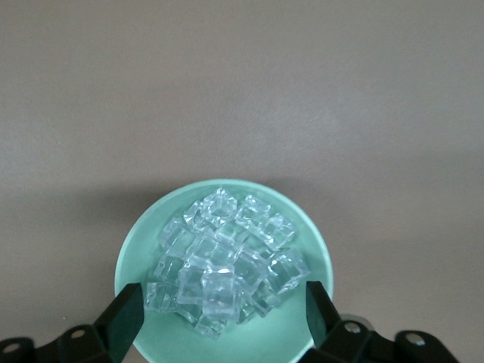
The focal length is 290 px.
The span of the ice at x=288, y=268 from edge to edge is 28mm.
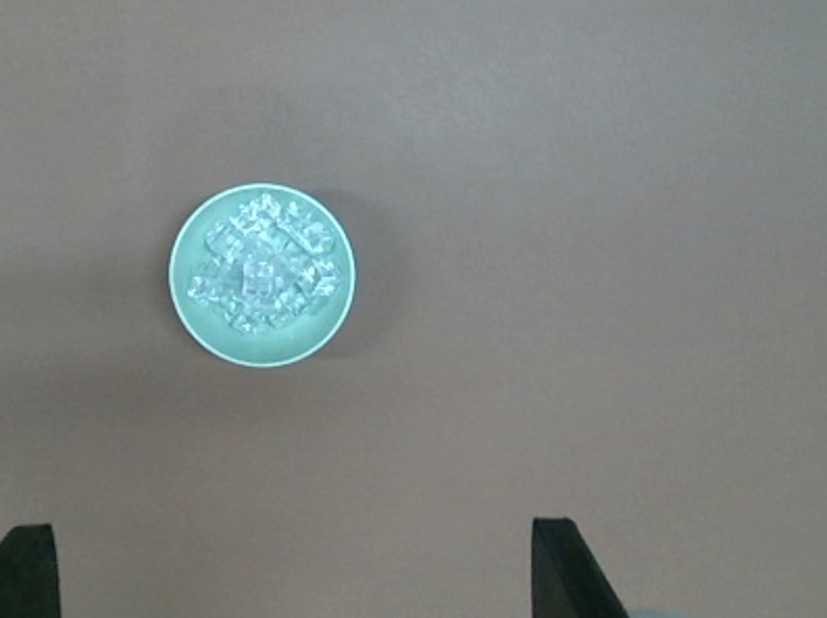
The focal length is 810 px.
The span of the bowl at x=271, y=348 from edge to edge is 136mm.
